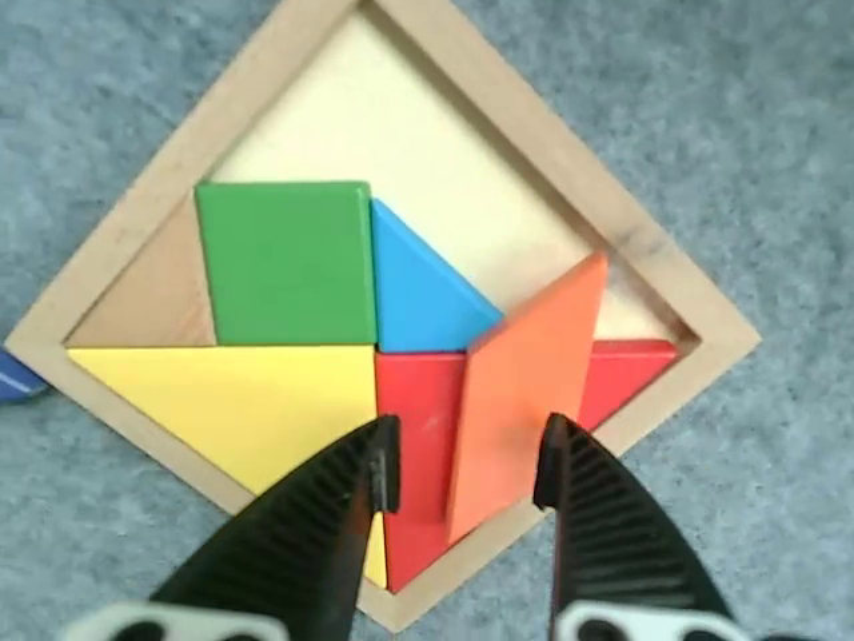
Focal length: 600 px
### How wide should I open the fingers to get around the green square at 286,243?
roughly 3.5 cm

